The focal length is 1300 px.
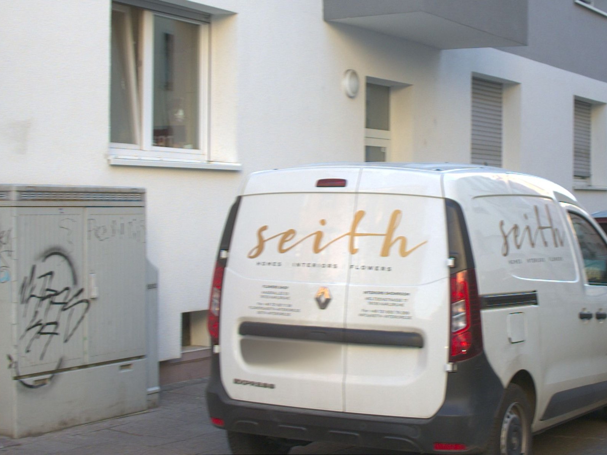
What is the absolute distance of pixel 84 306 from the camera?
857 cm

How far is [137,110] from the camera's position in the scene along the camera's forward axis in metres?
10.3

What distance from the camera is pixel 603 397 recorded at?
817 cm

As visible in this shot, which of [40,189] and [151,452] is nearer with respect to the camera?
[151,452]

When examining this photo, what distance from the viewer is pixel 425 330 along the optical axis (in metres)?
6.54

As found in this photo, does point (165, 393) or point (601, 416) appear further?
point (165, 393)

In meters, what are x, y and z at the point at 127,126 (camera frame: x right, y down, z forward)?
(-1.38, -0.79, 10.18)

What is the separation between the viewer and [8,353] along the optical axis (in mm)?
8120

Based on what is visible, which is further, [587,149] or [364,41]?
[587,149]

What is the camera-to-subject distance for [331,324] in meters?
6.78

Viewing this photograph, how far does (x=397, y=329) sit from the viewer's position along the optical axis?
658 centimetres

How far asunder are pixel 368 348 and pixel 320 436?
21.3 inches

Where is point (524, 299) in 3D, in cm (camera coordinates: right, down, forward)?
(118, 38, 692)

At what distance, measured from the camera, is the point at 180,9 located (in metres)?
10.7

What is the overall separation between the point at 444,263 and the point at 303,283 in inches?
31.2

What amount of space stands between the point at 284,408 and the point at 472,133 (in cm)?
906

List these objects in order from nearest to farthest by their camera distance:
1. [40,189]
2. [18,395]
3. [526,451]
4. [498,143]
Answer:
[526,451] → [18,395] → [40,189] → [498,143]

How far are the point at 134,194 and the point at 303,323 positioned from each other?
262cm

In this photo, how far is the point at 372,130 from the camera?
13.1 m

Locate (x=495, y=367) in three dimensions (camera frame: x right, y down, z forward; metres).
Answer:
(0.96, 0.69, 6.50)

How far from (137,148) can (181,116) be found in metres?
1.17

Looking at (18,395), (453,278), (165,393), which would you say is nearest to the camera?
(453,278)

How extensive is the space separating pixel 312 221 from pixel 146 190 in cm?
328
